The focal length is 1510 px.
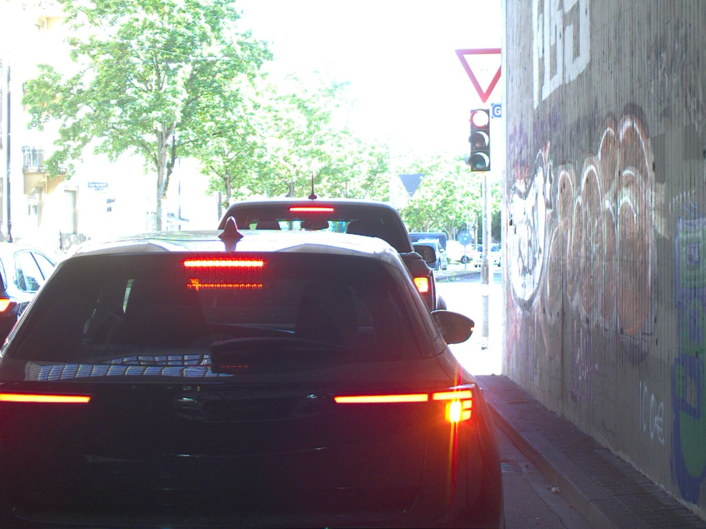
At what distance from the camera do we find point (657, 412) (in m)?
8.89

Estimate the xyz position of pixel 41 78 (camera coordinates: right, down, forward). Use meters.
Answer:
(-12.78, -7.59, 62.05)

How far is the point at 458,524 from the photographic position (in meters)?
4.29

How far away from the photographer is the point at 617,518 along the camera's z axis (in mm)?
7952

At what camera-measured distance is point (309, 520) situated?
4.28 metres

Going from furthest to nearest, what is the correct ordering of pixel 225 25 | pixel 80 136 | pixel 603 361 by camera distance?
1. pixel 80 136
2. pixel 225 25
3. pixel 603 361

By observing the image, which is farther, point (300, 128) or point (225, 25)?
point (300, 128)

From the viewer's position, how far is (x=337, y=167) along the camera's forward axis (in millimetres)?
78343

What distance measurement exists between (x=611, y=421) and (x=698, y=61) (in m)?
3.34

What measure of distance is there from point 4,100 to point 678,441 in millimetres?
54008

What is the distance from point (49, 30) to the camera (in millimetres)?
63463

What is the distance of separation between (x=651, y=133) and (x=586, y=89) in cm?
239

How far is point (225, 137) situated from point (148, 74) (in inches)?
162

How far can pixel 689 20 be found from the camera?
7996mm

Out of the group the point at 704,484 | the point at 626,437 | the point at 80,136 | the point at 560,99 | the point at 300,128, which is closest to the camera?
the point at 704,484

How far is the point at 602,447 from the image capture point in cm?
1044

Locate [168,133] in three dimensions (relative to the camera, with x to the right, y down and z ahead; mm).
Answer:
(-7264, -5121, 59549)

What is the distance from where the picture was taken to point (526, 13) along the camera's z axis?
15.0m

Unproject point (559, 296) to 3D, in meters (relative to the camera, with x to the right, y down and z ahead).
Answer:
(1.74, 0.26, 12.73)

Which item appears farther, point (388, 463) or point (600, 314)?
point (600, 314)

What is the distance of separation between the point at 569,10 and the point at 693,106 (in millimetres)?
4321

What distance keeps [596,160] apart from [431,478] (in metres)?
6.87

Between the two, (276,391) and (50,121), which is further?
(50,121)
